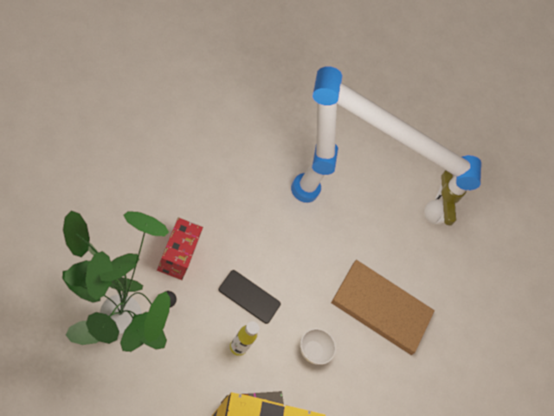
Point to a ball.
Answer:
[434, 211]

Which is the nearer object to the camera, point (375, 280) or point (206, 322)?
point (206, 322)

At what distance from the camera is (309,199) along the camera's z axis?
87.53 inches

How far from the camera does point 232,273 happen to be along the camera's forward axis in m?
2.067

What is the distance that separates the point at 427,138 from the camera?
1.983m

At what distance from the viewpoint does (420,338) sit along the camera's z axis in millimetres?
2114

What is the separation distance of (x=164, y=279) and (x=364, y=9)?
3.933 ft

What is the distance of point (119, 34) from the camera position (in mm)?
2334

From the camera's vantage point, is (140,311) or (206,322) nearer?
(140,311)

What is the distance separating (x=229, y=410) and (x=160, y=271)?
50.9 cm

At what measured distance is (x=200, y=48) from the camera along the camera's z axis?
7.855 feet

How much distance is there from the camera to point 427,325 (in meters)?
2.138

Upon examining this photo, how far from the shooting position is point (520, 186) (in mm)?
2497

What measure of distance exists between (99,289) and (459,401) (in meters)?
1.000

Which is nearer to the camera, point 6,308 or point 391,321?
point 6,308

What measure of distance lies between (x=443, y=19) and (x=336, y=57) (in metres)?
0.473

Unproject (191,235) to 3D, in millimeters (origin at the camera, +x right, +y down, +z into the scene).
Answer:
(-211, 67, 2007)

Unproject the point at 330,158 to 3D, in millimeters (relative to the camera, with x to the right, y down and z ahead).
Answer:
(136, -127, 2079)
